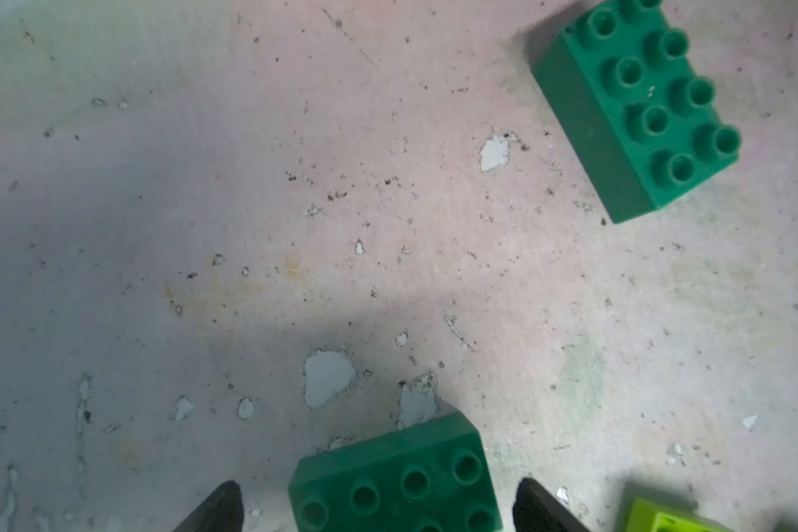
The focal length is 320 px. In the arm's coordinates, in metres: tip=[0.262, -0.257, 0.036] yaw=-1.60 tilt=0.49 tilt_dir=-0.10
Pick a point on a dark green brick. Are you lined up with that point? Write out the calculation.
Dark green brick: at (396, 496)
Spot straight below the gripper: (372, 490)
Error right in the picture ~ 0.008 m
Error up in the picture ~ -0.003 m
Picture right, in the arm's axes = (cos(yaw), sin(yaw)) = (cos(-1.60), sin(-1.60)) = (-0.029, -1.000)
Picture up, in the arm's axes = (-sin(yaw), cos(yaw)) = (1.000, -0.029)
Move = error right * picture right + error up * picture up = 0.008 * (-0.029, -1.000) + (-0.003) * (1.000, -0.029) = (-0.003, -0.008) m
New position = tip + move = (0.262, -0.257) + (-0.003, -0.008) = (0.259, -0.265) m
Length of the move = sqrt((-0.003)**2 + (-0.008)**2) = 0.009 m
Lined up (within 0.02 m)? 0.009 < 0.02, so yes
